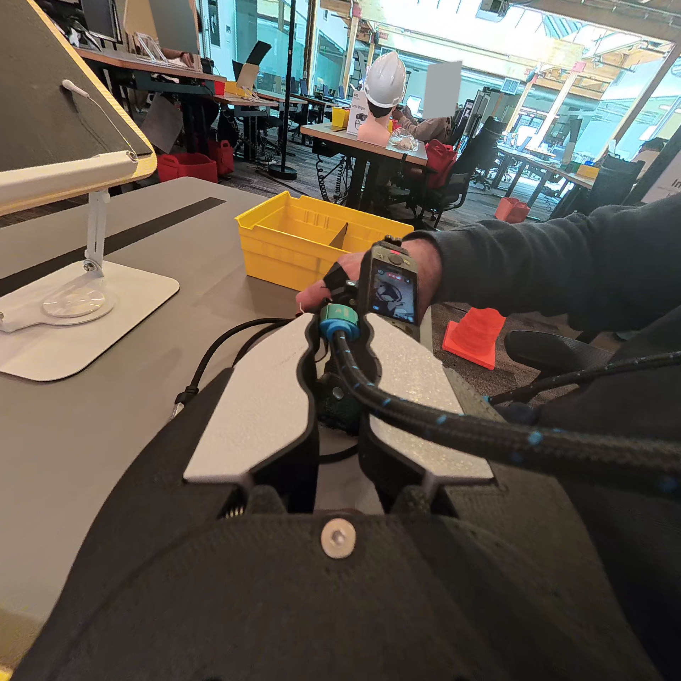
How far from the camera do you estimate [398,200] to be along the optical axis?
2.89 m

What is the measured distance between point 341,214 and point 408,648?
645mm

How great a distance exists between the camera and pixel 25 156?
0.26 metres

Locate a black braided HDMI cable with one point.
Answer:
(442,416)

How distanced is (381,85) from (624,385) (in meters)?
1.77

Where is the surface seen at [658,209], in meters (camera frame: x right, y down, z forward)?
(0.344, -0.141, 0.309)

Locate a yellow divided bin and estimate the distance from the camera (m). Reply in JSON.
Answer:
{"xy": [294, 239], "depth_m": 0.444}

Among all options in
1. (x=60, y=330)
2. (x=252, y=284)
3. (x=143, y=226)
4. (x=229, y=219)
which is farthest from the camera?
(x=229, y=219)

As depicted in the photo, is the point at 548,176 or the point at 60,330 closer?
the point at 60,330

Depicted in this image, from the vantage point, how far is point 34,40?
1.013ft

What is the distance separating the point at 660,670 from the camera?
0.17 meters

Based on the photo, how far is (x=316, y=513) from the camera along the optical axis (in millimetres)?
255

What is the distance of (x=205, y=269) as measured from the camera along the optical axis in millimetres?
513

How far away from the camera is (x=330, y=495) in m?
0.27

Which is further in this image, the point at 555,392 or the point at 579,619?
the point at 555,392

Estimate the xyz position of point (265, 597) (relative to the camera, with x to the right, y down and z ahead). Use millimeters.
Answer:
(-11, 38, 43)

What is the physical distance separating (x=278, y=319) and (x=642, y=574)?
0.43 metres

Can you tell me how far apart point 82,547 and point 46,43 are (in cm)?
53.6

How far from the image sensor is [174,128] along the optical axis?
9.682 ft

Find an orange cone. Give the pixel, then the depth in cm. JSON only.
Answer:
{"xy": [475, 339], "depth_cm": 156.1}
